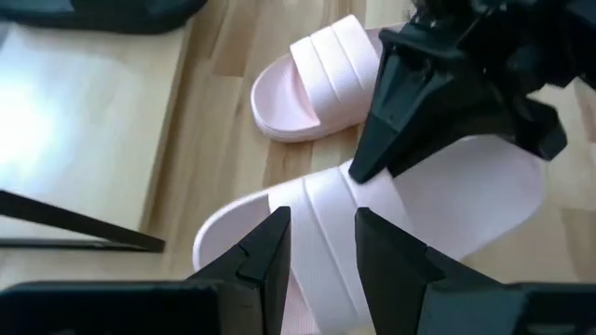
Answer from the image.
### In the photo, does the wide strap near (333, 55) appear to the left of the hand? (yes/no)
no

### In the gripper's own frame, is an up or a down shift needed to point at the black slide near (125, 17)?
up

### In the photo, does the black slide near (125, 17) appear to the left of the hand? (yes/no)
yes

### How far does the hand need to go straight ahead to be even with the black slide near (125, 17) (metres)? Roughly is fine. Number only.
0.23

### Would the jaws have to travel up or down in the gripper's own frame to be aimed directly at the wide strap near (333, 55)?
up

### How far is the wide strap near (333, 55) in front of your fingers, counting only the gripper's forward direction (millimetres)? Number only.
206

